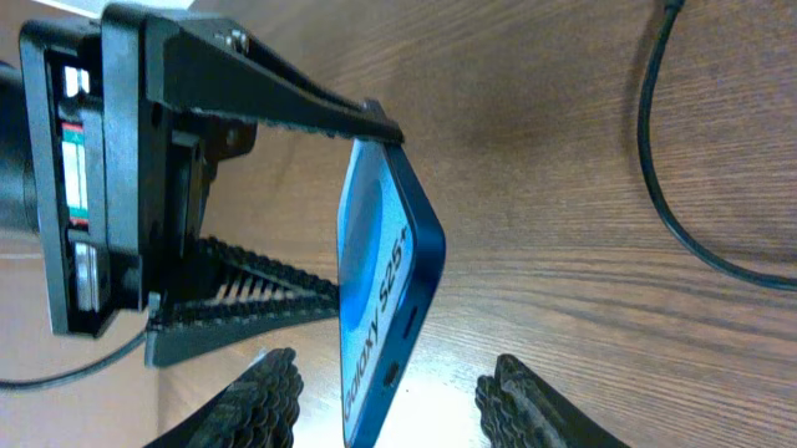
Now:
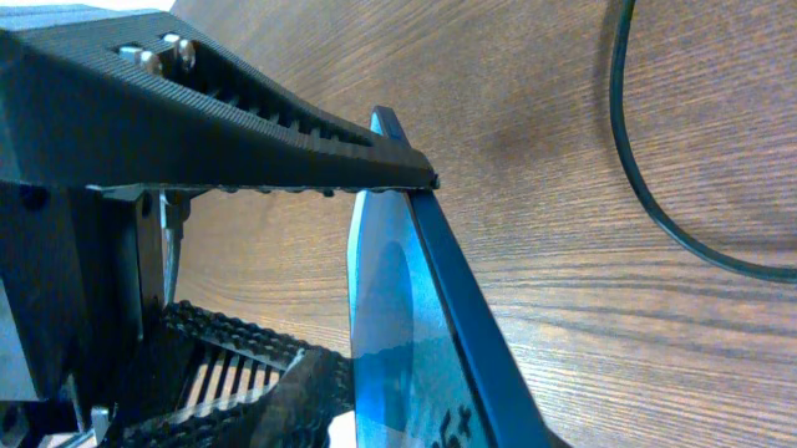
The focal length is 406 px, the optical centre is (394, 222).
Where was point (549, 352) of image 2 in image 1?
[555, 337]
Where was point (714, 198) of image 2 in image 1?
[721, 211]
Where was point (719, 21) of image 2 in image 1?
[744, 54]
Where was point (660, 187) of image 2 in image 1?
[674, 196]
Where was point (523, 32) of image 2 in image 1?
[564, 44]
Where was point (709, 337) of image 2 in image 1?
[702, 333]
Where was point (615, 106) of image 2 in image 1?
[642, 120]
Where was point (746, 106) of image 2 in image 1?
[760, 132]
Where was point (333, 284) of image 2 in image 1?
hidden
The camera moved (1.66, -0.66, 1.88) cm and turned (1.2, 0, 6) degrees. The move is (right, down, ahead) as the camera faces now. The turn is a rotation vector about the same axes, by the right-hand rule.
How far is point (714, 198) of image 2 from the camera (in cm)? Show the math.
In image 1: (721, 211)
Lens distortion: small
With the camera's turn undone = (721, 211) rotated by (-1.2, 0, -6) degrees = (718, 185)
Disparity in y = 185 - 198 = -13 px
Pixels from centre = 185 - 222 = -37 px
Depth = (focal length × move down - pixels from centre × move ahead) / disparity = (406 × (-0.66) - (-37) × 1.88) / (-13) = (-267.96 - (-69.56)) / (-13) = -198.4 / (-13) = 15.3 cm
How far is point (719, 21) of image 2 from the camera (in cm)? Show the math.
In image 1: (744, 54)
Lens distortion: small
With the camera's turn undone = (744, 54) rotated by (-1.2, 0, -6) degrees = (722, 29)
Disparity in y = 29 - 21 = 8 px, too small to triangulate
Depth ≈ 14.3 cm
